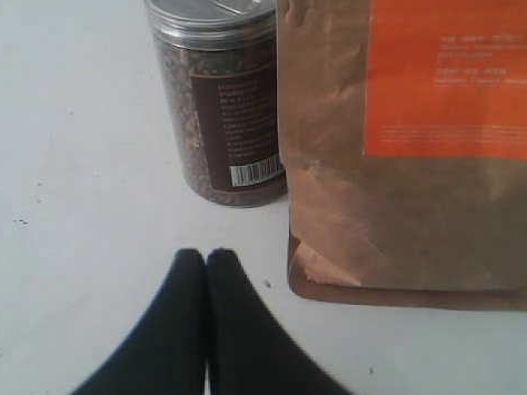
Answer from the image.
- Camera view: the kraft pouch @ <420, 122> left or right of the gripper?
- Right.
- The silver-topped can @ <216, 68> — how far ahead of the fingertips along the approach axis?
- 13.4 cm.
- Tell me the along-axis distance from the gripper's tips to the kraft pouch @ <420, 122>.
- 8.3 cm.
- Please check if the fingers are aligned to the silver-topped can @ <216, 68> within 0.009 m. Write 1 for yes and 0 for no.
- 0
